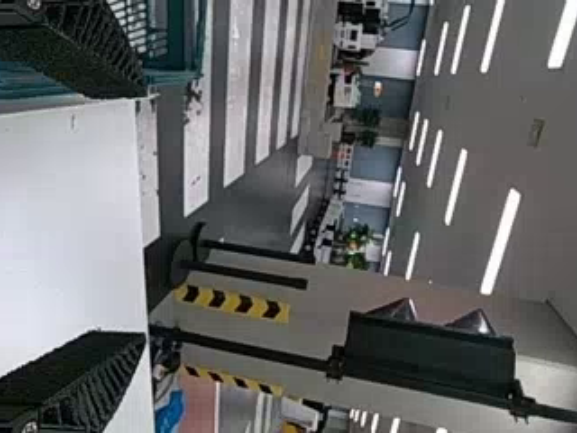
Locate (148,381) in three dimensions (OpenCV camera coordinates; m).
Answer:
(-0.291, 0.345, 0.818)

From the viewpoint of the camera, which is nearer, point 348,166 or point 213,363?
point 213,363

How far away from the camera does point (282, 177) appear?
19.017ft

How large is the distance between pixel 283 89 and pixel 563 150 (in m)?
3.123

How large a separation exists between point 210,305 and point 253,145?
1.941 m

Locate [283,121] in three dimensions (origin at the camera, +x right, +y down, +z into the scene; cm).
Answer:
(-5.8, -127.4, 525.8)

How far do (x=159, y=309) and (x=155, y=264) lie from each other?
12.96 inches

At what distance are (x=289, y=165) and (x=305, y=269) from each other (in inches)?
125.07

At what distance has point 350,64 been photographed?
31.510 feet

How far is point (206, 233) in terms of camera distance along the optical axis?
3106mm

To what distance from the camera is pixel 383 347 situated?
1.724m

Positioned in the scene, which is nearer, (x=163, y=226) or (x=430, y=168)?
(x=163, y=226)

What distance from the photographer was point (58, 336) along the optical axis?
21.02 inches

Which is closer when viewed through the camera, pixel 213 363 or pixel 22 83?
pixel 22 83

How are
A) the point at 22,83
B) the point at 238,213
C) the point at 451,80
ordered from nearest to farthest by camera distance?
the point at 22,83 < the point at 238,213 < the point at 451,80

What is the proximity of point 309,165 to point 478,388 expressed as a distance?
690.2 centimetres

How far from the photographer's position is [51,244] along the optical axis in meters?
0.496

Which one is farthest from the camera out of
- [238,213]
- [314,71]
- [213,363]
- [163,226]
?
[314,71]

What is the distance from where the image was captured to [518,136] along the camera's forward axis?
4047 millimetres

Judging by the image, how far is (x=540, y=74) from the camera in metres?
3.756

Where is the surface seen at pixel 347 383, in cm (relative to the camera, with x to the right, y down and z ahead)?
(39.5, 112.4, 262.1)

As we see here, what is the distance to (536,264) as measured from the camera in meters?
3.244

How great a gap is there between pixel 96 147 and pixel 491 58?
6.195m
